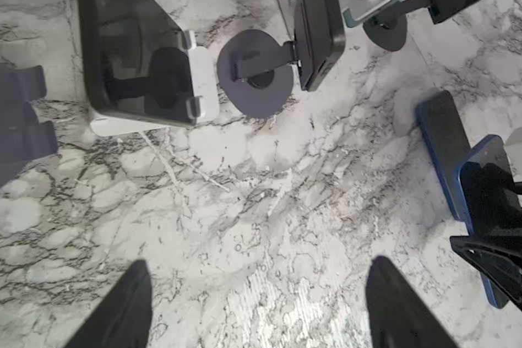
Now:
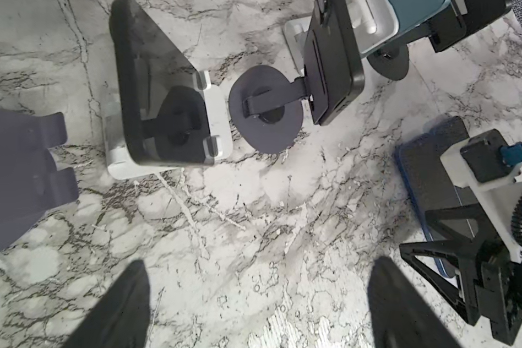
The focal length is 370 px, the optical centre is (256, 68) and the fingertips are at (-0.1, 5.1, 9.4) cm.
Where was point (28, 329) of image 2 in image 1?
[9, 274]
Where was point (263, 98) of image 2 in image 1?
[252, 62]
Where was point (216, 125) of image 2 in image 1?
[201, 87]
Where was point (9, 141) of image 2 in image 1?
out of view
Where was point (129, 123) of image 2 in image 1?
[98, 78]
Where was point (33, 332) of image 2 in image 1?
[13, 278]
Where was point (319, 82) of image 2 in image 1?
[306, 46]
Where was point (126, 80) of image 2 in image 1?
[87, 30]
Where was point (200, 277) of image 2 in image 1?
[182, 234]
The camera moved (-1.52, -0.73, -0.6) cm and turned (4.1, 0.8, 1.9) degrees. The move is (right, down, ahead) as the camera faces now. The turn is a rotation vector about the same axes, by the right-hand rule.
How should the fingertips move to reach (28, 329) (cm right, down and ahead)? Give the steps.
Same point in image 1: (9, 274)
Lens distortion: small
Without the rotation = (9, 274) rotated by (-4.1, -0.8, -1.9) degrees = (-2, 321)
Shift in x = -2 - 28 = -30 px
Pixels from centre = -2 - 256 = -258 px
Depth = (focal length × move right - pixels from centre × move ahead) / shift = (370 × (-1.52) - (-258) × (-0.6)) / (-30) = (-562.4 - 154.8) / (-30) = -717.2 / (-30) = 23.9 cm
Right of the camera ≈ -14.8 cm
Down from the camera ≈ 15.7 cm
Offset = (right, down, depth) - fingertips = (-14.8, 15.7, 23.9) - (-0.1, 5.1, 9.4) = (-14.7, 10.6, 14.5) cm
Between the fingers? no
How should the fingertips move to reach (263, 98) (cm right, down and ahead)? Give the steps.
Same point in image 1: (252, 62)
Lens distortion: small
Without the rotation = (252, 62) rotated by (-4.1, -0.8, -1.9) degrees = (247, 89)
Shift in x = 247 - 263 = -16 px
Pixels from centre = 247 - 256 = -9 px
Depth = (focal length × move right - pixels from centre × move ahead) / shift = (370 × (-1.52) - (-9) × (-0.6)) / (-16) = (-562.4 - 5.4) / (-16) = -567.8 / (-16) = 35.5 cm
Right of the camera ≈ 0.6 cm
Down from the camera ≈ 2.7 cm
Offset = (right, down, depth) - fingertips = (0.6, 2.7, 35.5) - (-0.1, 5.1, 9.4) = (0.7, -2.4, 26.1) cm
Between the fingers? no
